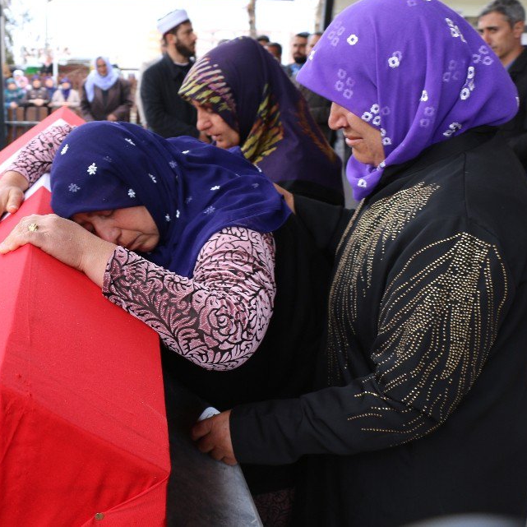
Operator: Depth-wise, the woman in purple headscarf at pixel 413,284 or the blue headscarf at pixel 163,187: which comes first?
[A] the woman in purple headscarf
[B] the blue headscarf
Robot: A
Operator: How far is the blue headscarf at pixel 163,187 away from the woman in blue headscarf at pixel 167,236?
[A] 0.15 meters
[B] 0.09 meters
Robot: B
Operator: Depth of the woman in blue headscarf at pixel 167,236 from the viewer?
[A] 1.85 meters
[B] 2.98 meters
[C] 4.79 meters
[D] 1.15 meters
Robot: A
